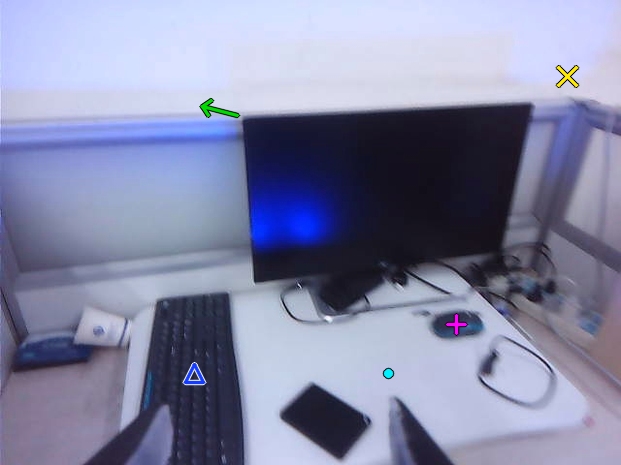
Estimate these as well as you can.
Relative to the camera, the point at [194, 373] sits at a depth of 28.6 inches.
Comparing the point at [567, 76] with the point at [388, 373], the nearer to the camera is the point at [388, 373].
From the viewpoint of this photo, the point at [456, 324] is 33.2 inches away.
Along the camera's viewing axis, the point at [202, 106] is 31.9 inches out.
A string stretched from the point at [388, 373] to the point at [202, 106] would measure 23.0 inches.
